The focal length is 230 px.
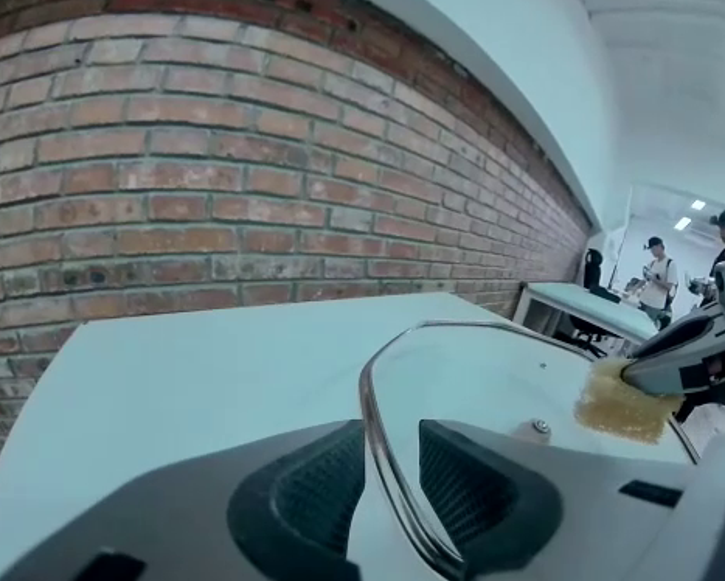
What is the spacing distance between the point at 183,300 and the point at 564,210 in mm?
2056

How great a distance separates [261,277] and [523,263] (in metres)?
1.30

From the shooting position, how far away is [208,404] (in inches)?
7.46

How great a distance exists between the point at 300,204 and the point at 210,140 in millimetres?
214

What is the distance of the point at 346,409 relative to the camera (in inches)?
8.43

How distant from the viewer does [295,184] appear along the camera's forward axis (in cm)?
46.7

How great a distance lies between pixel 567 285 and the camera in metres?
1.52

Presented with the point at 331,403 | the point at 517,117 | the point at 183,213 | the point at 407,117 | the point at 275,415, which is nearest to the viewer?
the point at 275,415

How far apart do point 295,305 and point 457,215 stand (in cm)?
60.3

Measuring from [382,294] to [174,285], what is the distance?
0.51m

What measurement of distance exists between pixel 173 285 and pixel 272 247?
213mm

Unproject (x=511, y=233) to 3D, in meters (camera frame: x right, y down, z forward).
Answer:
(0.692, -0.278, 0.962)

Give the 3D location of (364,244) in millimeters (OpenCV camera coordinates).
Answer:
(3, -117, 596)

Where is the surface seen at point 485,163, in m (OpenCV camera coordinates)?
(0.429, -0.466, 0.726)

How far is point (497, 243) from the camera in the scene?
3.018 ft

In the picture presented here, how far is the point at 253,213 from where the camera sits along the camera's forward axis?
44.5 centimetres

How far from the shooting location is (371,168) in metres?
0.54

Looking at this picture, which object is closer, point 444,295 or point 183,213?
point 183,213

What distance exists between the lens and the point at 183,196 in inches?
14.54

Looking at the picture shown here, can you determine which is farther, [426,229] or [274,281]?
[426,229]

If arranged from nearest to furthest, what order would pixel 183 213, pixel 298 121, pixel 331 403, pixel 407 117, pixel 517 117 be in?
1. pixel 331 403
2. pixel 183 213
3. pixel 298 121
4. pixel 407 117
5. pixel 517 117

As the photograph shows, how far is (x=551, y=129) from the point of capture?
66.1 centimetres
